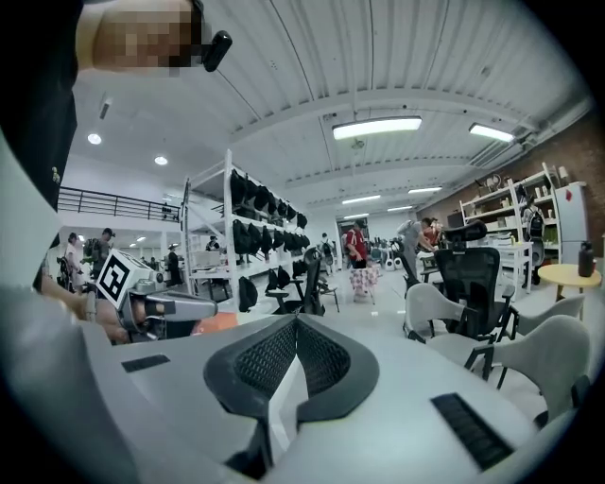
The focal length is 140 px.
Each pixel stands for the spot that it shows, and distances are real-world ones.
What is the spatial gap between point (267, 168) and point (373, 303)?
331.3 centimetres

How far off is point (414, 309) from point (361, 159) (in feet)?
9.79

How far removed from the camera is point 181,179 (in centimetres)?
240.4

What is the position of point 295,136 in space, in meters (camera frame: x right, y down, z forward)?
(-0.082, -1.650, 1.935)

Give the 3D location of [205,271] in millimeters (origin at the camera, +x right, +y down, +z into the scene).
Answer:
(-801, 248, 1067)

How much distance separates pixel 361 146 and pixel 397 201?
381.7 cm

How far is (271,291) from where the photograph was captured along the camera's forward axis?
1.38 m

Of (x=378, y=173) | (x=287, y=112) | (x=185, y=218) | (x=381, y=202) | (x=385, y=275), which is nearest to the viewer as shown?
(x=185, y=218)

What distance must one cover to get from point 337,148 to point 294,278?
7.725 feet

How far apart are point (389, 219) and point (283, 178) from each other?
13.537 feet

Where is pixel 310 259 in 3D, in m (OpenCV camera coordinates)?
(0.101, 0.175, 1.457)

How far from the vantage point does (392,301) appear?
2199 mm

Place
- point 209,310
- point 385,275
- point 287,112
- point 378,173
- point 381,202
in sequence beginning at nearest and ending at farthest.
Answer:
point 209,310 < point 287,112 < point 378,173 < point 385,275 < point 381,202

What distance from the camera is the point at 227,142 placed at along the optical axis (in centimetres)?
179.5

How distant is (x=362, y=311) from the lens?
6.863 feet

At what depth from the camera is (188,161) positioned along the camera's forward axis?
1.97m

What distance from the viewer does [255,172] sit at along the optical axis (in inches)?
109.93

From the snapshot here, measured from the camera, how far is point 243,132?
5.199 feet

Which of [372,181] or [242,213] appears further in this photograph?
[372,181]

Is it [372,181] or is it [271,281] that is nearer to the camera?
[271,281]

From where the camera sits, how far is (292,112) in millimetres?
1376

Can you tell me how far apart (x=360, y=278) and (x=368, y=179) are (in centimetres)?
282.3

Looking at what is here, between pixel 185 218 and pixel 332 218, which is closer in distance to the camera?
pixel 185 218
